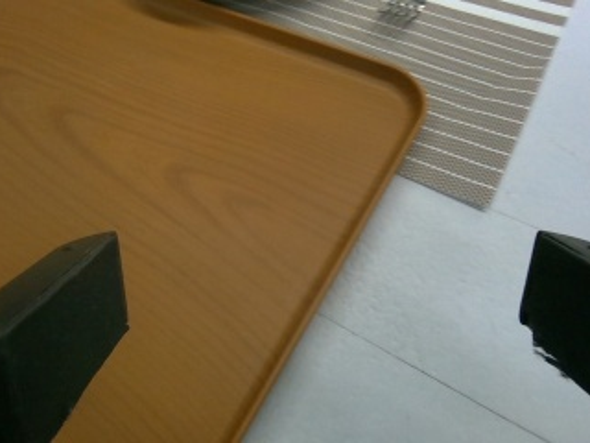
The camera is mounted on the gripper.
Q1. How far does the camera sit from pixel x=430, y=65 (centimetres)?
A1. Pixel x=430, y=65 sits about 25.8 cm away.

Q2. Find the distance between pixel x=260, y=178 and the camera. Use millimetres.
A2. Somewhere near 219 mm.

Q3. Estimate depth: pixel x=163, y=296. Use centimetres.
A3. 18.9 cm from the camera.

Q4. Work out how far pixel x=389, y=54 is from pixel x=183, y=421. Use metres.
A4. I get 0.242 m.

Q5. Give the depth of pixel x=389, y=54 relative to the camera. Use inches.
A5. Close to 10.4 in.

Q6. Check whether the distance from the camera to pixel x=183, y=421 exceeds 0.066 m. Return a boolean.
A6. true

